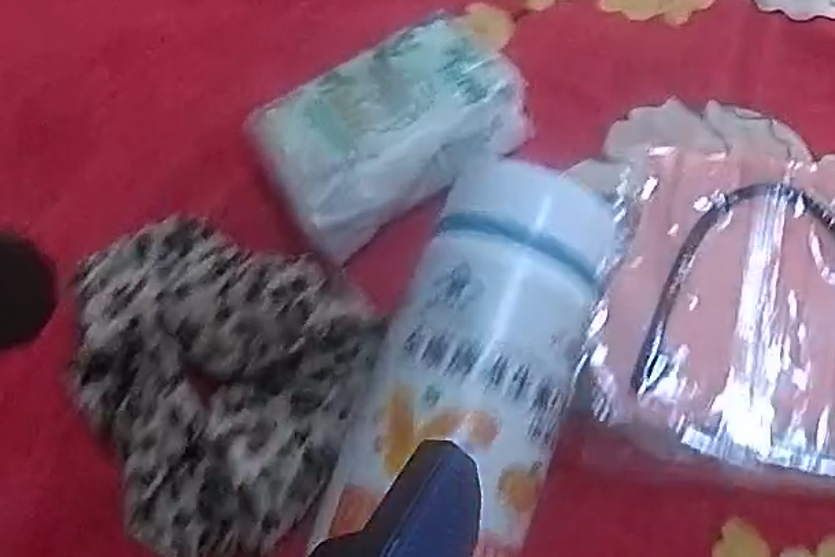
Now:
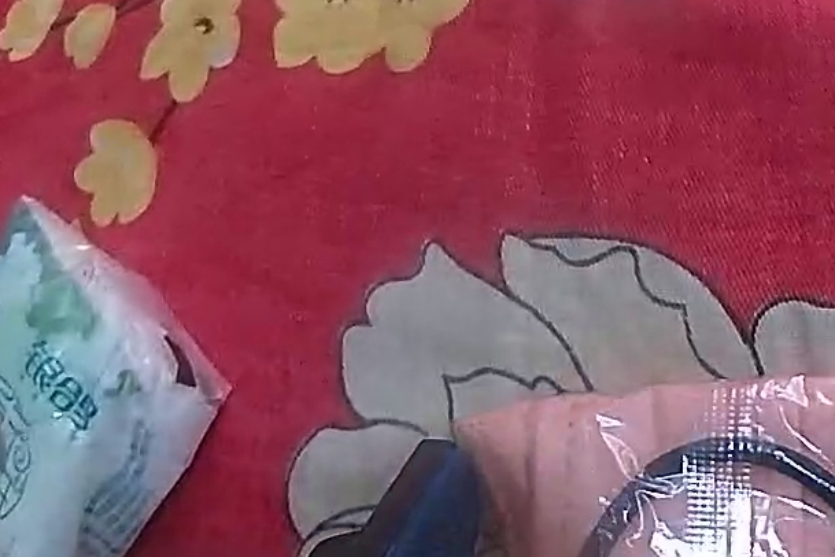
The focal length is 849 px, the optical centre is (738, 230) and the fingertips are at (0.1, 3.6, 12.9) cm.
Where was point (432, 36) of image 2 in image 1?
[689, 14]
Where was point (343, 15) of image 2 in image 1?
out of view
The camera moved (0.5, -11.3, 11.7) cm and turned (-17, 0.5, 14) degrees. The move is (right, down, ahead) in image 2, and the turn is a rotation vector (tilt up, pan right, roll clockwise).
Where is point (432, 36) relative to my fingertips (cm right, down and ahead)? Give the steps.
In image 1: (689, 14)
Lens distortion: noticeable, but triangulation still works here
Without the rotation = (689, 14) rotated by (17, -0.5, -14) degrees = (584, -260)
Parallax in y = -260 - 36 = -296 px
Pixels from centre = -260 - 230 = -490 px
Depth = (focal length × move down - pixels from centre × move ahead) / parallax = (849 × (-11.3) - (-490) × 11.7) / (-296) = (-9593.7 - (-5733)) / (-296) = -3860.7 / (-296) = 13.0 cm
Right of the camera ≈ -5.0 cm
Down from the camera ≈ -3.2 cm
From the fingertips = (right, down, depth) - fingertips = (-5.0, -3.2, 13.0) - (0.1, 3.6, 12.9) = (-5.1, -6.8, 0.1) cm
Between the fingers? no
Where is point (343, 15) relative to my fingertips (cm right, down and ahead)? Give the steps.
In image 1: out of view, so can't triangulate
Depth by eye ≈ 13.8 cm
Right of the camera ≈ -7.1 cm
Down from the camera ≈ -3.9 cm
From the fingertips = (right, down, depth) - fingertips = (-7.1, -3.9, 13.8) - (0.1, 3.6, 12.9) = (-7.2, -7.5, 0.9) cm
Between the fingers? no
